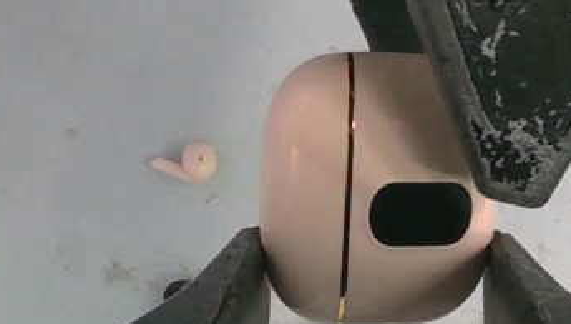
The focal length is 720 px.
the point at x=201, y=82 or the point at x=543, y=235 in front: The point at x=543, y=235.
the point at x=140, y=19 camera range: 0.36 meters.
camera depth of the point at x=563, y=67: 0.10 meters.
